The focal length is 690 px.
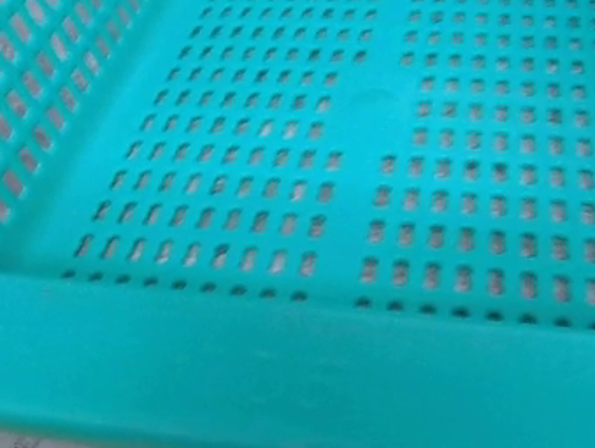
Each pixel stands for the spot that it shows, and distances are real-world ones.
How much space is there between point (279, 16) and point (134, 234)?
0.420ft

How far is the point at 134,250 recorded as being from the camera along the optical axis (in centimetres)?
21.9

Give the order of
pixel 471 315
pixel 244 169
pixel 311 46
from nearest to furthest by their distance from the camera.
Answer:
pixel 471 315, pixel 244 169, pixel 311 46

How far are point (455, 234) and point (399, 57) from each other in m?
0.095

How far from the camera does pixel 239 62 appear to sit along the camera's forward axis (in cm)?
27.9

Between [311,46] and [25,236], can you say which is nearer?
[25,236]

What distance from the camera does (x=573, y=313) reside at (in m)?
0.180

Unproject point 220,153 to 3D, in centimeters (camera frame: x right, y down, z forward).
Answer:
(-2.7, -2.4, 24.3)

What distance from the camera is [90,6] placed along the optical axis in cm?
26.4

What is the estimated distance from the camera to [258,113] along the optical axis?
0.255m

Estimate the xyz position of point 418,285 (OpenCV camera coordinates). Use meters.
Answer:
(0.034, 0.017, 0.193)

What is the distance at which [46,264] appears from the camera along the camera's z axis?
216 millimetres

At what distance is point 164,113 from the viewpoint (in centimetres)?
26.2

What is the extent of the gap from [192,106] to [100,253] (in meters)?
0.074

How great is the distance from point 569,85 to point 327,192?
0.099m

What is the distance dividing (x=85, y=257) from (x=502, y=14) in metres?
0.190

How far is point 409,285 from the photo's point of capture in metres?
0.194

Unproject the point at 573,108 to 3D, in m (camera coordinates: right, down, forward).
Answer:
(0.096, -0.040, 0.240)

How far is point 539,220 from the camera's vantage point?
0.674 ft

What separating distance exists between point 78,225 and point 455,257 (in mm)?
121

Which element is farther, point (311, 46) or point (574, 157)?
point (311, 46)

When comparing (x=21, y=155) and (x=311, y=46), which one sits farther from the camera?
(x=311, y=46)

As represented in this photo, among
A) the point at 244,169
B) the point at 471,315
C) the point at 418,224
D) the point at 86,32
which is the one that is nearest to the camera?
the point at 471,315
